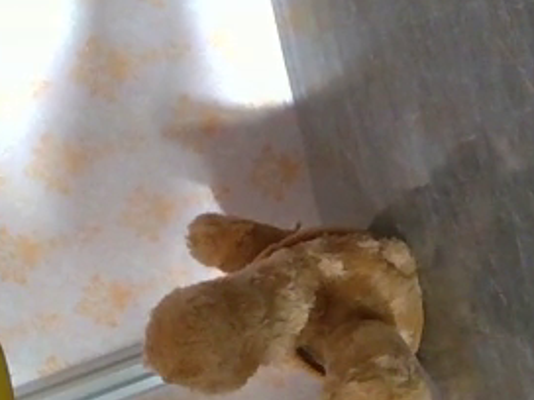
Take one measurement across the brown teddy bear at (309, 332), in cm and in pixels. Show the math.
True size: about 13.5 cm
Edge pixels: (200, 285), (427, 383)
Apparent size = sqrt((427 - 200)^2 + (383 - 285)^2) = 247 px
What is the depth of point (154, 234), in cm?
72.9
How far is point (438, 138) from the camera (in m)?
0.403
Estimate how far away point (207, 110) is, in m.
0.712
